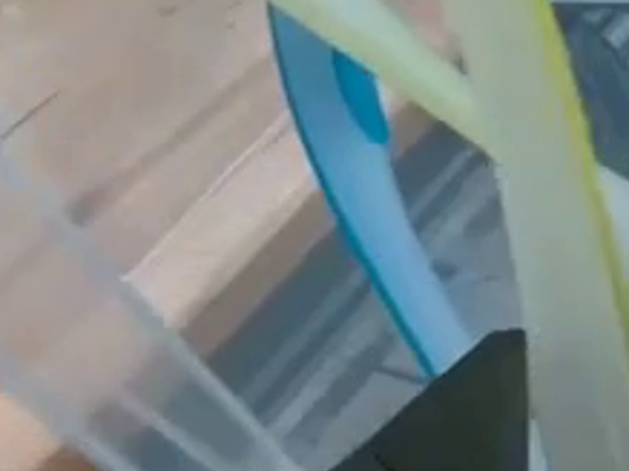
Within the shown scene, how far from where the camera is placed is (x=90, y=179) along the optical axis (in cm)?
25.0

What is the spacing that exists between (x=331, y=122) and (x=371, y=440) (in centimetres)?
13.0

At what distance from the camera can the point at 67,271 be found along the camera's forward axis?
0.252 meters

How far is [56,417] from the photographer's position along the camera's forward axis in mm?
261

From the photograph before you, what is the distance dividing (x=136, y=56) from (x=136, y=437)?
105 mm

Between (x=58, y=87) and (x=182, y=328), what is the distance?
7.8 centimetres

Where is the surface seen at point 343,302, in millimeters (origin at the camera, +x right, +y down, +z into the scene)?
(11, 23, 326)

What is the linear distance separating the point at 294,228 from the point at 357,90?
0.107 m

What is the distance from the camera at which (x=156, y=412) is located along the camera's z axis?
28.2cm

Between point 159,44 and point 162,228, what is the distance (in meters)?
0.049

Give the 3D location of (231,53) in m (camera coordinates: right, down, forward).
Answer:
(-0.021, -0.050, 0.269)

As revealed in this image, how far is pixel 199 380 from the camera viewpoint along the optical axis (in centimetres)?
28.9

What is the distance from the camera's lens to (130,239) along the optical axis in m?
0.262

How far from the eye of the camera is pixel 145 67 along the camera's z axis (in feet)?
0.828

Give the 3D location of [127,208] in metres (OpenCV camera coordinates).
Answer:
(-0.046, -0.007, 0.260)

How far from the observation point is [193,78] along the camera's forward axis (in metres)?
0.263

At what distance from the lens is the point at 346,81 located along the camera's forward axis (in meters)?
0.198
